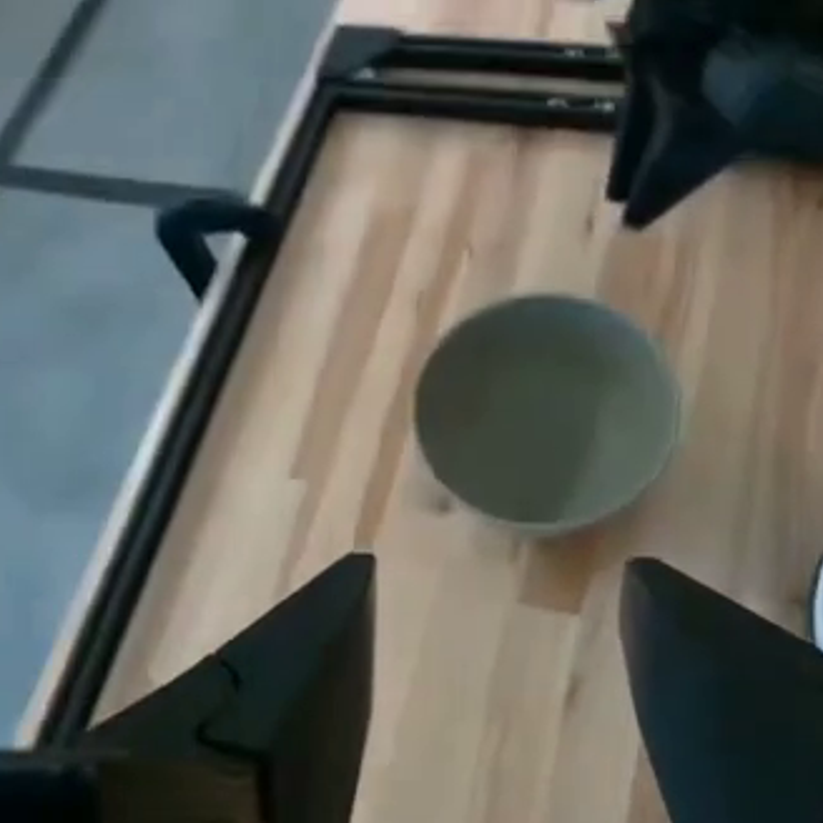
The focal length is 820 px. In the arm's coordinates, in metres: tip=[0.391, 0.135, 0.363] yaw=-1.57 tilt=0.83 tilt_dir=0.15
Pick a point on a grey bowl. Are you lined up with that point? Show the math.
Grey bowl: at (548, 412)
Going straight down, the gripper lands at: (571, 799)
Gap right in the picture ≈ 0.002 m
Gap up in the picture ≈ 0.225 m
Picture right, in the arm's axes = (cos(yaw), sin(yaw)) = (cos(-1.57), sin(-1.57)) = (0.001, -1.000)
Picture up, in the arm's axes = (-sin(yaw), cos(yaw)) = (1.000, 0.001)
Move = gap right · picture right + gap up · picture up = 0.002 · (0.001, -1.000) + 0.225 · (1.000, 0.001) = (0.225, -0.002) m
Goal = tip + move = (0.391, 0.135) + (0.225, -0.002) = (0.616, 0.133) m
Distance to move = √(0.225² + (-0.002)²) = 0.225 m
Lined up (within 0.02 m)? 0.225 ≥ 0.02, so no
